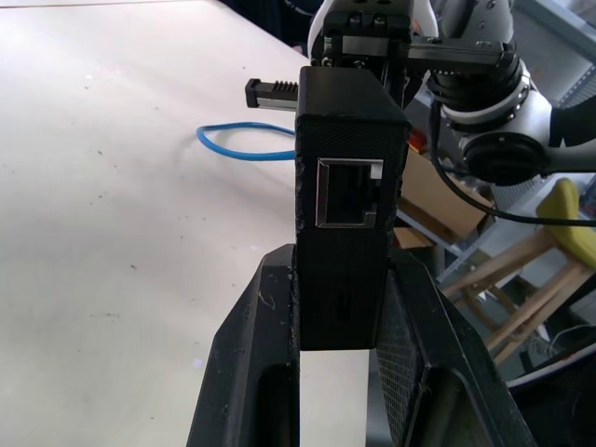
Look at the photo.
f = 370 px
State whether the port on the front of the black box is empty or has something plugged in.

Empty

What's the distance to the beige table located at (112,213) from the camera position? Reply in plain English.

The beige table located at (112,213) sits about 21.9 cm away.

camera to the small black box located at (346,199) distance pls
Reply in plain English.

It's about 7.8 cm away.

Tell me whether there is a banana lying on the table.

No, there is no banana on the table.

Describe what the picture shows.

A black gripper holds a small black box with a metal-framed port above a pale table, with a blue cable on the table and robot arm parts and a wooden-legged stool in the background.

